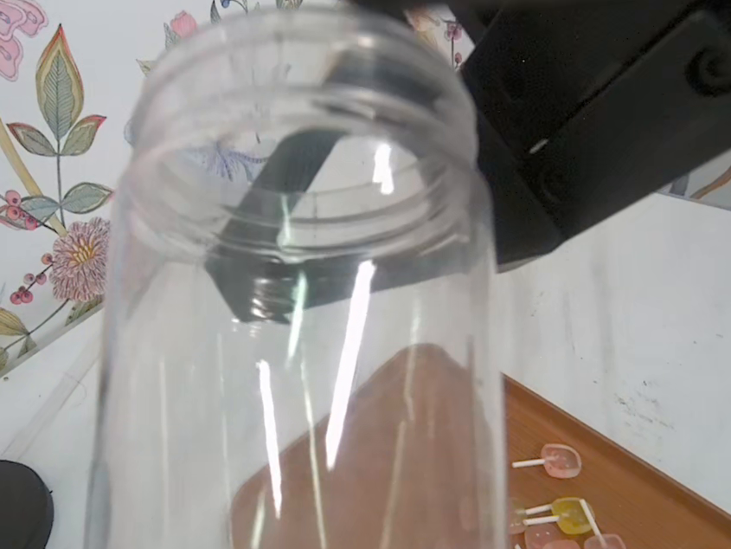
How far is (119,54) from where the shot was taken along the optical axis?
533mm

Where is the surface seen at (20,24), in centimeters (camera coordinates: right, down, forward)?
(-28.2, -18.9, 45.7)

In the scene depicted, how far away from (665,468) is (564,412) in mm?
64

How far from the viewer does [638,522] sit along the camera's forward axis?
34.8cm

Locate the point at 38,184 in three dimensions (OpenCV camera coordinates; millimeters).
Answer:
(-296, -75, 499)

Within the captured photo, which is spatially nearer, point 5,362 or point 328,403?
point 328,403

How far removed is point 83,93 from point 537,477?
1.557 ft

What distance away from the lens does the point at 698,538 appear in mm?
340

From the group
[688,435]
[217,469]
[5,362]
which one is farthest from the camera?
[5,362]

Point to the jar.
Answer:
[297,371]

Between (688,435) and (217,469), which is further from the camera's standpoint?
(688,435)

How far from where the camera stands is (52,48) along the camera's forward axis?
0.480m

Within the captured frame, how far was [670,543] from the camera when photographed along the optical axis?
338 mm

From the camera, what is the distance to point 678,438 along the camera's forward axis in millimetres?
398

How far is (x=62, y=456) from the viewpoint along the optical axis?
406mm

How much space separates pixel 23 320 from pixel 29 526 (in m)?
0.231

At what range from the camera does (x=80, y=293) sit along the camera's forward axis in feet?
1.836

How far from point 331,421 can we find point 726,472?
1.319ft
